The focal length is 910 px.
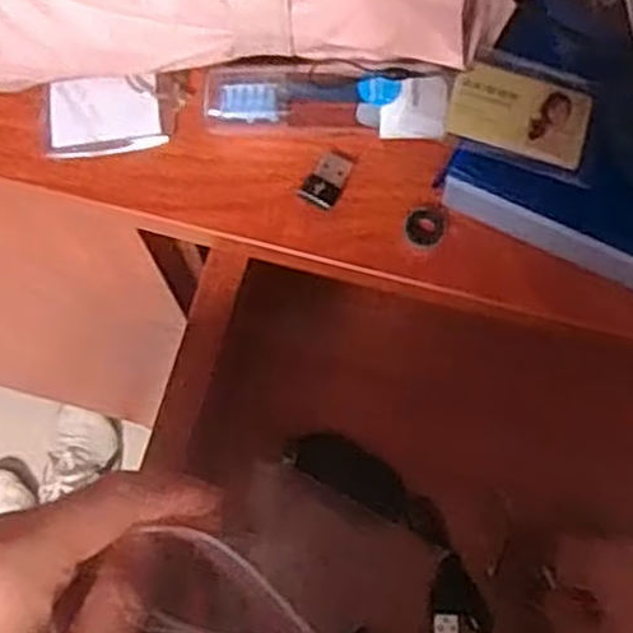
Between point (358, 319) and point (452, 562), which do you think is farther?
point (358, 319)

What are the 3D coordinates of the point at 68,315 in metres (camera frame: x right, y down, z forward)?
(-0.398, -0.004, 1.465)

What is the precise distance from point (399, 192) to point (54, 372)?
47.59 inches

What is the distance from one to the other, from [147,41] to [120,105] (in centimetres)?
4.7

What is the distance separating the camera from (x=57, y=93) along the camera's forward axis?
1.175 feet

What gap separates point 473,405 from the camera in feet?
1.728

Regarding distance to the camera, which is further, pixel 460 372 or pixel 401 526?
pixel 460 372

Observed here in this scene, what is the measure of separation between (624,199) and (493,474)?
23.5cm

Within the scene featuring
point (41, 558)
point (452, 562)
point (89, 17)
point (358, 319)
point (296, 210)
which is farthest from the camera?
point (358, 319)

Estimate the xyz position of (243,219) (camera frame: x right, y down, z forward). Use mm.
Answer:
(-28, -37, 347)

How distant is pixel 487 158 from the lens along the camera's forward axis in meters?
0.325

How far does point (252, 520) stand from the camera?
18.39 inches

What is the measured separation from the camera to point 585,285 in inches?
13.26

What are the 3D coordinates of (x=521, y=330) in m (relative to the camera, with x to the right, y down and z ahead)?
(0.119, 0.008, 0.527)

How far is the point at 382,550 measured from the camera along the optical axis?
18.39 inches

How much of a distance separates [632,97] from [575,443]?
0.248 metres

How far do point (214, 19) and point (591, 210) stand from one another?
15.3 centimetres

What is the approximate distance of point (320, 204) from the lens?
0.347 meters

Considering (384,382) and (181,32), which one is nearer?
(181,32)

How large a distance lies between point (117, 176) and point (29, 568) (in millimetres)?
158

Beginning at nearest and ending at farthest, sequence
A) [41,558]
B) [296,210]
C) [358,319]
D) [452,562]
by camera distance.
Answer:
1. [41,558]
2. [296,210]
3. [452,562]
4. [358,319]

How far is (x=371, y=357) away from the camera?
0.522 m

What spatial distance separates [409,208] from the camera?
34.7 centimetres
